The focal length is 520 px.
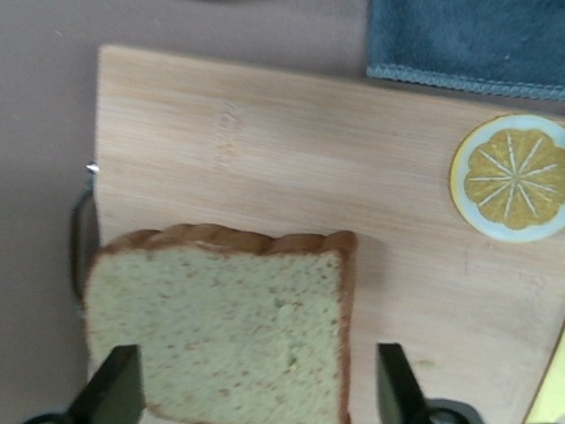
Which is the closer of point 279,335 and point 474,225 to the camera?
point 474,225

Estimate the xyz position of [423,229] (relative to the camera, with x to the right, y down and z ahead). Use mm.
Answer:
(67, 8, 247)

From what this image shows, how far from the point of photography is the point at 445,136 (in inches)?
9.08

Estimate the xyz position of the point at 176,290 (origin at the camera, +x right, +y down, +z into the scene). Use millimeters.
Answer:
(-53, 39, 268)

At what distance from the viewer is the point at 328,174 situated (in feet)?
0.816

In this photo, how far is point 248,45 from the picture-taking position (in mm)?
248

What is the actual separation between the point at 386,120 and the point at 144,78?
0.119 m

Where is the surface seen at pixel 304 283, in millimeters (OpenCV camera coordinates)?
(11, 34, 252)

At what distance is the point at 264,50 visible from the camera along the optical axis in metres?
0.247

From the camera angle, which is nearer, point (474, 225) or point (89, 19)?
point (474, 225)

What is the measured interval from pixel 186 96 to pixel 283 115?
0.049m

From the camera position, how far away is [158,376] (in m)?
0.289

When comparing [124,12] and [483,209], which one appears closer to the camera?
[483,209]

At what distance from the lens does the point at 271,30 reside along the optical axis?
243mm

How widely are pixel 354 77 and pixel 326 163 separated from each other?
43 mm

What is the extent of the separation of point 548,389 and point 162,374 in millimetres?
198

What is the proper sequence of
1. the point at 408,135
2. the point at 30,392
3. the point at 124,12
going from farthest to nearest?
1. the point at 30,392
2. the point at 124,12
3. the point at 408,135

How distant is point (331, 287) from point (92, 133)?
15.2 cm

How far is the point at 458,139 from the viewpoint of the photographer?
23.0 cm

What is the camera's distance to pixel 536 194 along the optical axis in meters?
0.228

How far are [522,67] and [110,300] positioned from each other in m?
0.231

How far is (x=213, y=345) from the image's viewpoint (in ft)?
0.904

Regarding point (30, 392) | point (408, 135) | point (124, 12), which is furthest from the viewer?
point (30, 392)
